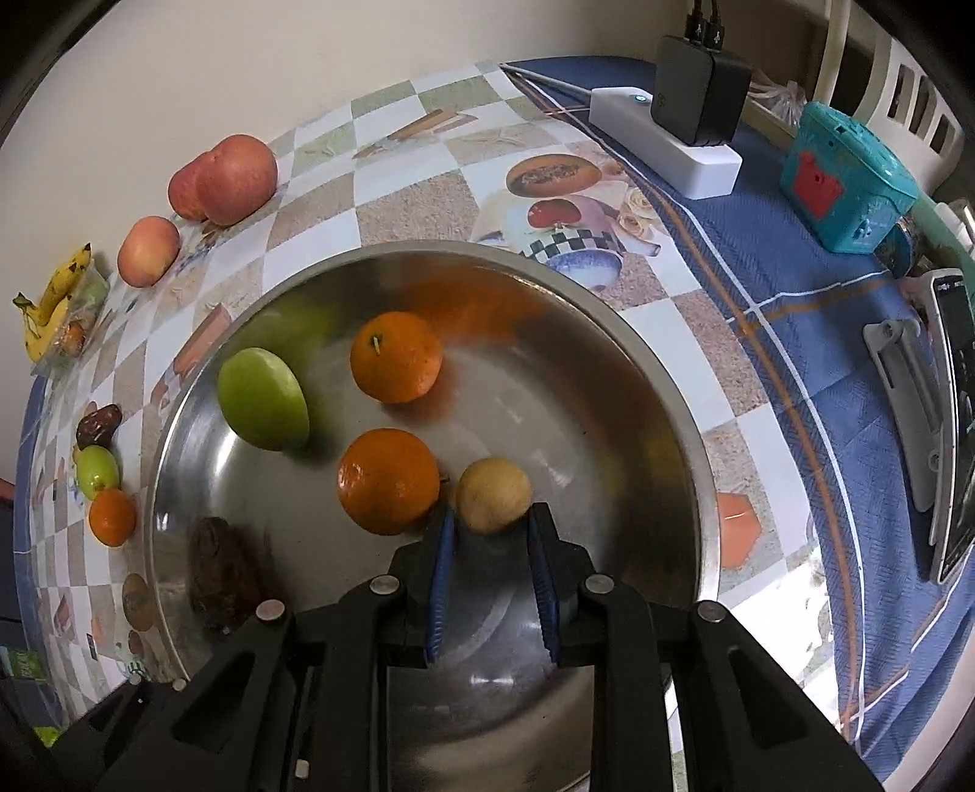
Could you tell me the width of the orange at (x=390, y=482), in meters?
Around 0.033 m
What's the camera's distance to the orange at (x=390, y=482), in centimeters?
Around 11.0 cm
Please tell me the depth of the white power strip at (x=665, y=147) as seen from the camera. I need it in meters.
Around 0.159 m
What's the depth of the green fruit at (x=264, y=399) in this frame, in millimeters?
Around 129 mm
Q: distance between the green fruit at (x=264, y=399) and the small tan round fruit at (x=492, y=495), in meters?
Around 0.095 m
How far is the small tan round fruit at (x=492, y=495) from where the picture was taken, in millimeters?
Around 119 mm
